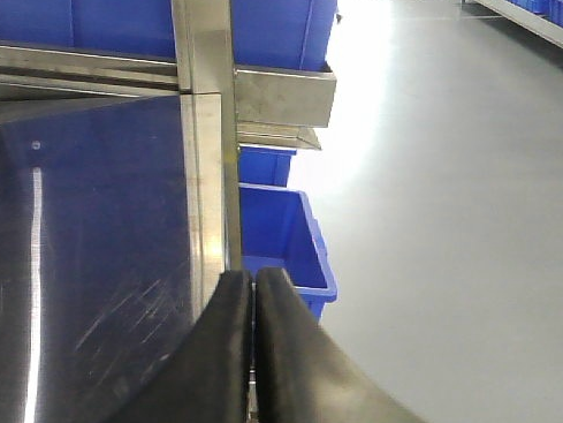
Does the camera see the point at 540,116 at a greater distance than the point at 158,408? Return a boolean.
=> True
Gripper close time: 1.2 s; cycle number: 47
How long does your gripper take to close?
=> Your gripper takes 1.2 s to close.
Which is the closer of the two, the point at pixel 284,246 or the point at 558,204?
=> The point at pixel 284,246
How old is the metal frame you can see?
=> Can't tell from the photo.
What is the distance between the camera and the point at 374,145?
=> 2.31 meters
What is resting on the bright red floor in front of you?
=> The floor is grey, not red.
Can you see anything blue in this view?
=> Yes, there are blue objects in view.
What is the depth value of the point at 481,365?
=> 1.35 meters
